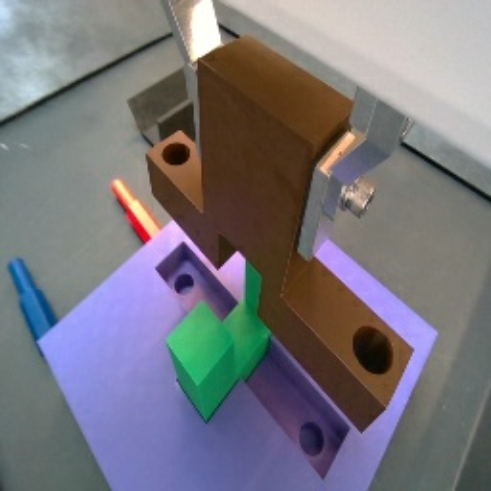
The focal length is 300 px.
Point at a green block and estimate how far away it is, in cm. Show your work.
Pixel: (202, 350)
Endpoints: (181, 323), (227, 392)
Size in the image = √((227 − 181)² + (392 − 323)²) = 83 px
Real size ≈ 5.3 cm
Distance from the camera = focal length × real size ÷ size in the image = 300 × 5.3 ÷ 83 = 19.2 cm
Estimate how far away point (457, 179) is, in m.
0.401
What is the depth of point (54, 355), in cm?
23.3
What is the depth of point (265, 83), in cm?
12.1
